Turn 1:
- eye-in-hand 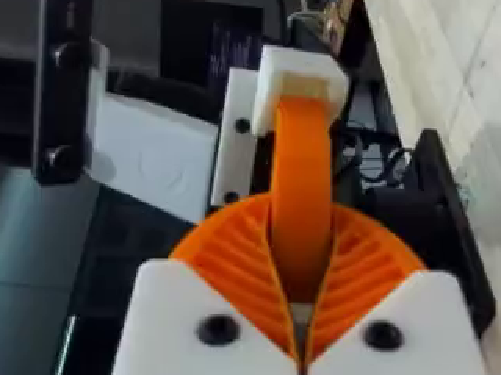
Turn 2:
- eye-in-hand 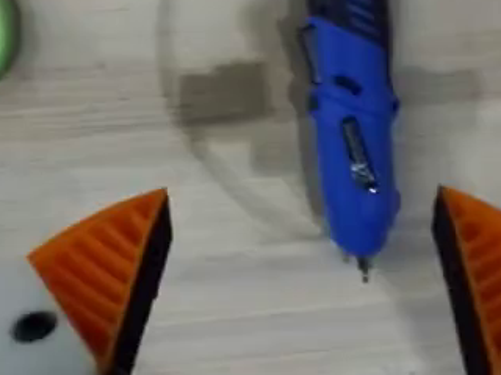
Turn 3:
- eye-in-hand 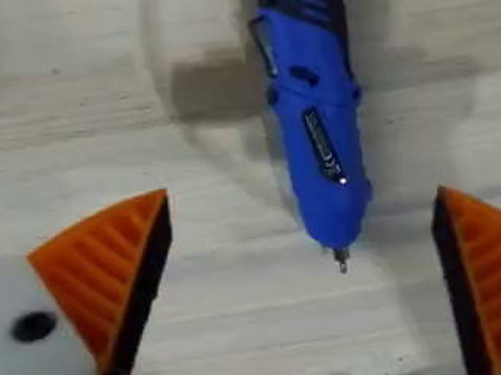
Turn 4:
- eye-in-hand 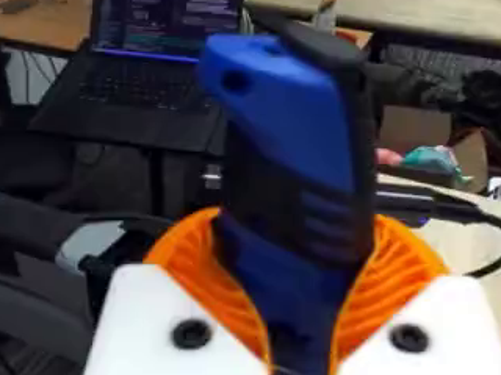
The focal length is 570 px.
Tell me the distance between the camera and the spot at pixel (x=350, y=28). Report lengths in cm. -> Around 204.0 centimeters.
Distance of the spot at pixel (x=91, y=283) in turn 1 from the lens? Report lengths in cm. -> Around 416.5 centimeters.
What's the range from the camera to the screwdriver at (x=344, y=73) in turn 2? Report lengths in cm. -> Around 32.0 centimeters.
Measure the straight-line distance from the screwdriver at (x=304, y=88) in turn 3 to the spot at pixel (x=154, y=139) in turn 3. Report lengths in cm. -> Around 10.8 centimeters.
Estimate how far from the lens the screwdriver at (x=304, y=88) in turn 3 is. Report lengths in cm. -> Around 31.7 centimeters.
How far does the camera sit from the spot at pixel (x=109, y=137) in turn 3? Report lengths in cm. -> Around 36.7 centimeters.
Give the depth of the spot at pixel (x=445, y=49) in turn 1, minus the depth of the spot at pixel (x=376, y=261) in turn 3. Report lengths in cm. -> 10.0 centimeters.
